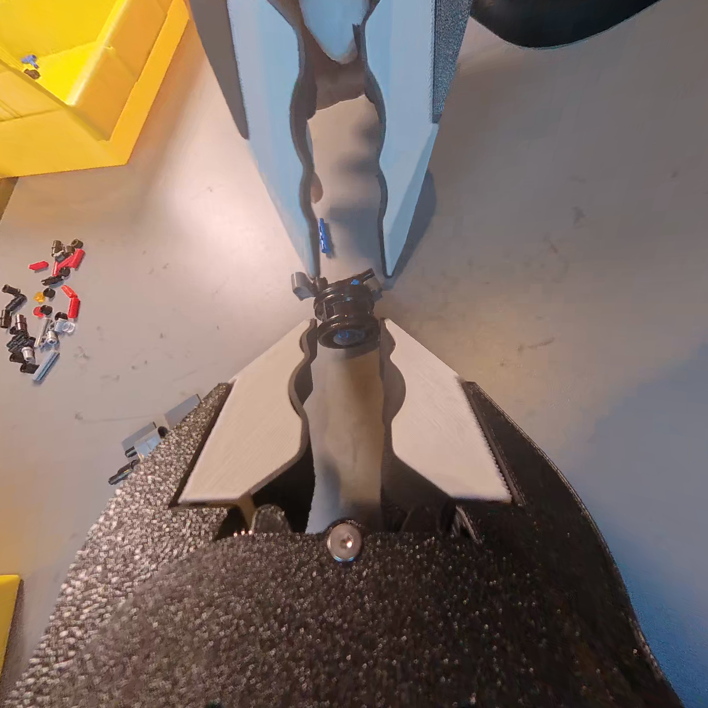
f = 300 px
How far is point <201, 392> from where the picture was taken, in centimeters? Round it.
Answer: It's about 18 centimeters away.
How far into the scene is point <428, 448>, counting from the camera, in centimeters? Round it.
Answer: Roughly 7 centimeters.
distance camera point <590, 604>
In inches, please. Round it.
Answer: 2 inches or so.
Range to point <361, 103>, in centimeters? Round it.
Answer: Roughly 21 centimeters.
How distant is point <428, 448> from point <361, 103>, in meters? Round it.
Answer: Approximately 0.24 meters.
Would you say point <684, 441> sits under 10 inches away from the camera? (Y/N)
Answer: Y
